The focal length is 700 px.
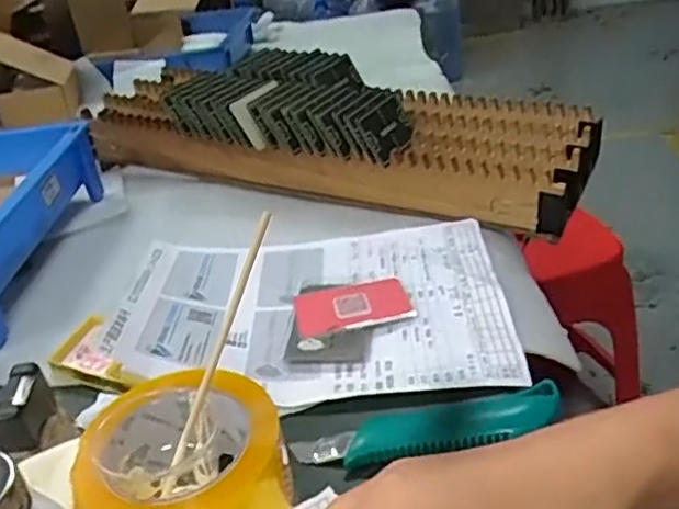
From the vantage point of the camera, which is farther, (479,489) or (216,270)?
(216,270)

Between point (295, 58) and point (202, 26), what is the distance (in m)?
0.481

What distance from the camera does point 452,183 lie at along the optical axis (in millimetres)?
632

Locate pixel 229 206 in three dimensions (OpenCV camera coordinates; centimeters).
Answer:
(-11.0, -4.8, 70.5)

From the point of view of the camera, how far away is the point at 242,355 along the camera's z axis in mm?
509

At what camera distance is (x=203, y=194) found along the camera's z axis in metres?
0.735

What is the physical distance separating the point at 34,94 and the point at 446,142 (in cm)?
62.7

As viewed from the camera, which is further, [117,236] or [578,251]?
[578,251]

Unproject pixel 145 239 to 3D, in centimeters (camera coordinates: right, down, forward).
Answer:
(-19.5, -1.5, 70.5)

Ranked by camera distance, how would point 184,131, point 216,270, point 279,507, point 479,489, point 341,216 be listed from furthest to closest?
point 184,131
point 341,216
point 216,270
point 279,507
point 479,489

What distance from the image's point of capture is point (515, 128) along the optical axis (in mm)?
697

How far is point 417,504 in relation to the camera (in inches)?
10.37

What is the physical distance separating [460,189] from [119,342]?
1.063 feet

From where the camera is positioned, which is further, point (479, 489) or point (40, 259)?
point (40, 259)

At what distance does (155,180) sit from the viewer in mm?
778

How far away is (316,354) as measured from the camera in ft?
1.633

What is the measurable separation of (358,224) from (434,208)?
2.89 inches

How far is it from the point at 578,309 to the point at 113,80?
2.595ft

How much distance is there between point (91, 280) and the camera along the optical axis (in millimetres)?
677

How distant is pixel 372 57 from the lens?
106.5 centimetres

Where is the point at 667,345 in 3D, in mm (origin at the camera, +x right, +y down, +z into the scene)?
(706, 195, 1512)

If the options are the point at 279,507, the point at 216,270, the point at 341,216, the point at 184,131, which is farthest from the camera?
the point at 184,131

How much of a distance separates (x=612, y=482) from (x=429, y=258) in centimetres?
33.0
